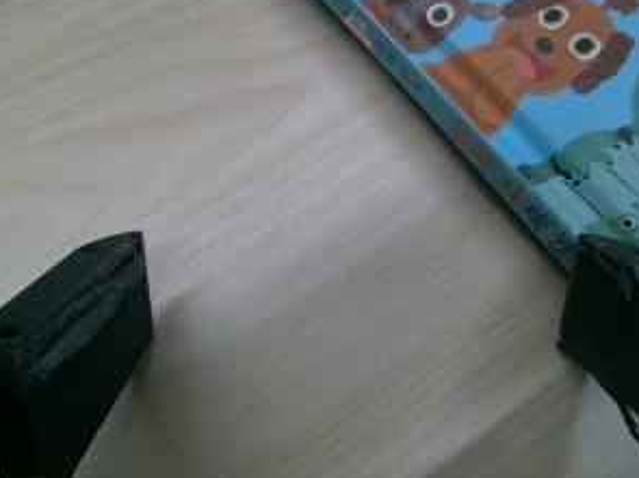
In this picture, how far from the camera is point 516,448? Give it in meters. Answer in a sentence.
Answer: Point 516,448 sits about 0.089 m away.
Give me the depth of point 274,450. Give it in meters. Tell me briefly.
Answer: 0.090 m, roughly.
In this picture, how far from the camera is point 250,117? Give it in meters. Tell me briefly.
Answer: Roughly 0.125 m from the viewpoint.
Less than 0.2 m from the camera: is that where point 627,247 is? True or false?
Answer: True
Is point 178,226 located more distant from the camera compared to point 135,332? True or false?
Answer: True
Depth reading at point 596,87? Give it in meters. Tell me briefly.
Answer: Depth: 0.111 m.
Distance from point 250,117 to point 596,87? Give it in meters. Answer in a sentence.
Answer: That's roughly 0.086 m.
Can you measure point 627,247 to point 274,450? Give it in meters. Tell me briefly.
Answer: 0.073 m
